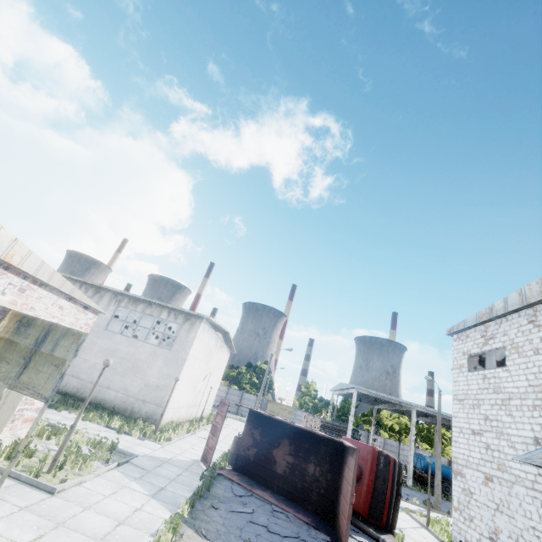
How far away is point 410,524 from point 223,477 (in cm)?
1111

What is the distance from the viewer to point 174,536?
6.61m

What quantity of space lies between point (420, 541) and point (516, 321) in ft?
37.7

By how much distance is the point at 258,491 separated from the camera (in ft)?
39.6

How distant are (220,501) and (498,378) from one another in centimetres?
1403

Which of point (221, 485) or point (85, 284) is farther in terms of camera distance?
point (85, 284)

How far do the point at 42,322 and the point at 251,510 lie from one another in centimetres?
951

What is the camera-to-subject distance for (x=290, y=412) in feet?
182

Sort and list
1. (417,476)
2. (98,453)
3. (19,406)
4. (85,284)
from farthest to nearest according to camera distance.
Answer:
(417,476)
(85,284)
(98,453)
(19,406)

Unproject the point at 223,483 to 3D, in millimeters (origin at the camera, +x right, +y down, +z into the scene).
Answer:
(-2137, 9473, 12102)

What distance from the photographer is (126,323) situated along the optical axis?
3750 cm

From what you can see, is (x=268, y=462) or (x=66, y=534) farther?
(x=268, y=462)

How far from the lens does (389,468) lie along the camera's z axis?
13.3m

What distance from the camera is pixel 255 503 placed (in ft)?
36.1

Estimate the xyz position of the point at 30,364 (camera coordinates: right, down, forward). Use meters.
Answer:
(-6.24, 2.43, 7.04)

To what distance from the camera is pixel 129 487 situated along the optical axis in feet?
29.2

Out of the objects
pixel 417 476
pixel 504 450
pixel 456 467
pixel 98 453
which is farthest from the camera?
pixel 417 476

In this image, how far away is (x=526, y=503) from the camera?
10.6m

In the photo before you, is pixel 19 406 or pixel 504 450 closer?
pixel 19 406

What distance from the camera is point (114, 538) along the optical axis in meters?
6.30

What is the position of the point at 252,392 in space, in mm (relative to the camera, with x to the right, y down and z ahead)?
(-3454, 23052, 51406)

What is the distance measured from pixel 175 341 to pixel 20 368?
1383 cm

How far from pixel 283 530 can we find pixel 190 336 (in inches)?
539
